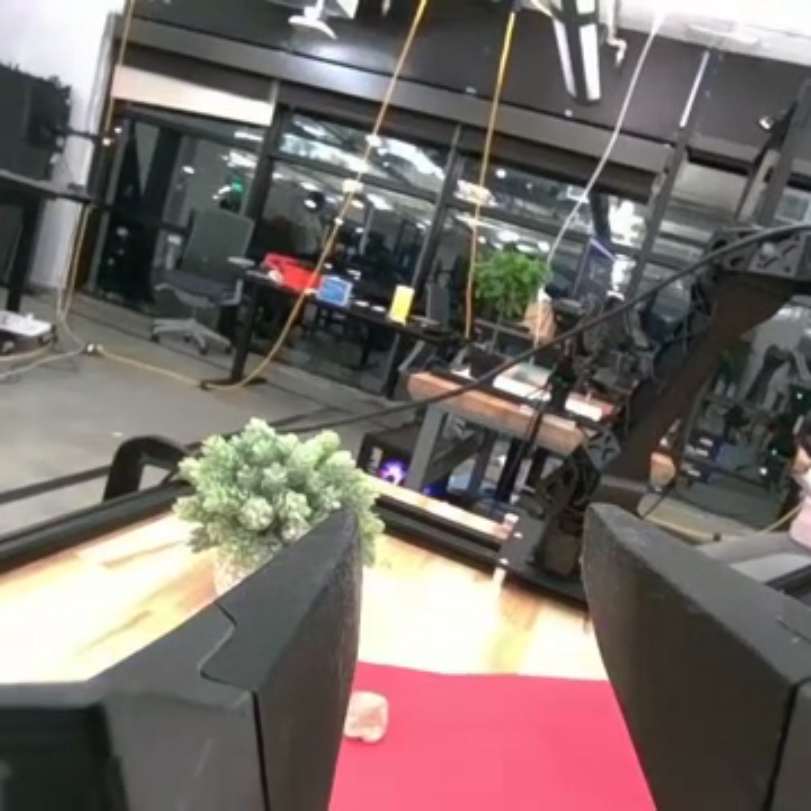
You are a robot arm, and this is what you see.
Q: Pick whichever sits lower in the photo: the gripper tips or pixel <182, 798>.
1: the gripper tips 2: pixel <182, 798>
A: 2
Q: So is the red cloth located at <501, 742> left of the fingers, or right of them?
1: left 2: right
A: 2
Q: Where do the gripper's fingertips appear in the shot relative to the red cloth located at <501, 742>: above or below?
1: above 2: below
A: 1
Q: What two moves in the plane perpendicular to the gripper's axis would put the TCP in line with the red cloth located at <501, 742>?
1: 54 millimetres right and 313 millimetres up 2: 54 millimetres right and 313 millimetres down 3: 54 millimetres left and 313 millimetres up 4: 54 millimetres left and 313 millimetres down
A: 2
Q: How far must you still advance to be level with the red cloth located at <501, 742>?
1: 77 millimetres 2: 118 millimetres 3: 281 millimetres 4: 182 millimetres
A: 3
